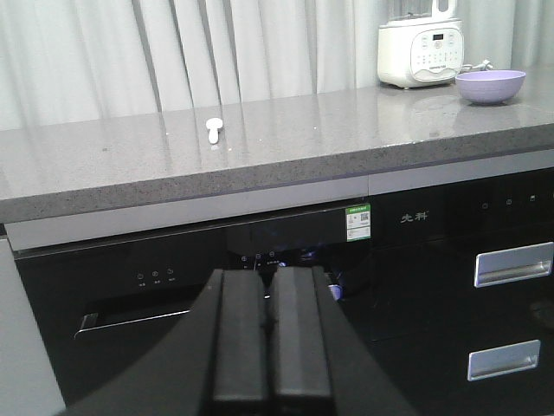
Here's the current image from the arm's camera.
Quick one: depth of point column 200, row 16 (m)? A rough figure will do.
1.2
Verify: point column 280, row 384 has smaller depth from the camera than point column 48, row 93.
Yes.
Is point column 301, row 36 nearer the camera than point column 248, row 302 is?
No.
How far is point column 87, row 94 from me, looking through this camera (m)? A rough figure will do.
1.2
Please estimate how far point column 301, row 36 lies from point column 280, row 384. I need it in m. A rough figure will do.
1.3
